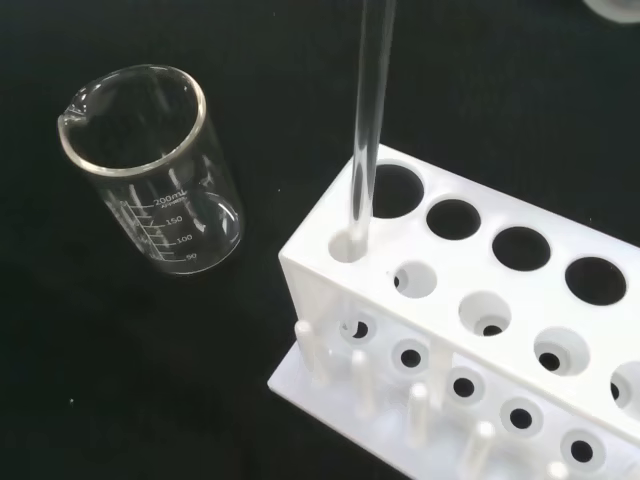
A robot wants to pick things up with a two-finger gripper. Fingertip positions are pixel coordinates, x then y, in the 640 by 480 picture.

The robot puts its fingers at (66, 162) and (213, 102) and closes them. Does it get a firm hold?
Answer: Yes

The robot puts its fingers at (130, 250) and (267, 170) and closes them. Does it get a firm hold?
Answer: No

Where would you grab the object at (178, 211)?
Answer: [[66, 194], [233, 119]]

